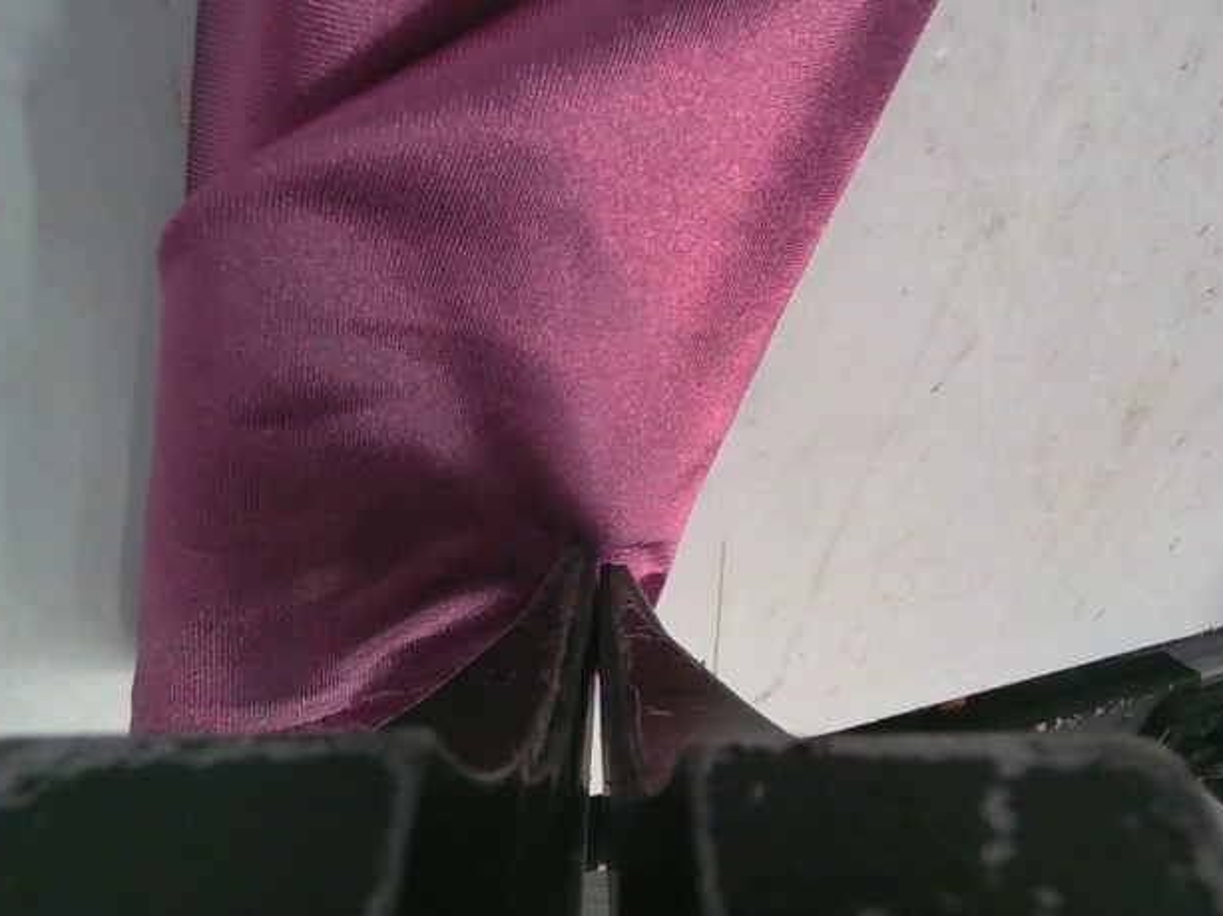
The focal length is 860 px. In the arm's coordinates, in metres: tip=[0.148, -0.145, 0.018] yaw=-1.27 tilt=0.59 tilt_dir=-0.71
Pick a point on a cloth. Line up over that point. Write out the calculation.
Cloth: at (516, 188)
Where the gripper would land: (557, 544)
Gap right in the image: about -0.009 m
Gap up in the image: about 0.068 m
Image right, in the arm's axes = (cos(yaw), sin(yaw)) = (cos(-1.27), sin(-1.27)) = (0.296, -0.955)
Image up, in the arm's axes = (-sin(yaw), cos(yaw)) = (0.955, 0.296)
Move = gap right * image right + gap up * image up = -0.009 * (0.296, -0.955) + 0.068 * (0.955, 0.296) = (0.062, 0.029) m
New position = tip + move = (0.148, -0.145) + (0.062, 0.029) = (0.210, -0.116) m
Distance to move = sqrt(0.062^2 + 0.029^2) = 0.068 m
Lined up before the move (within 0.02 m)? 0.068 >= 0.02, so no
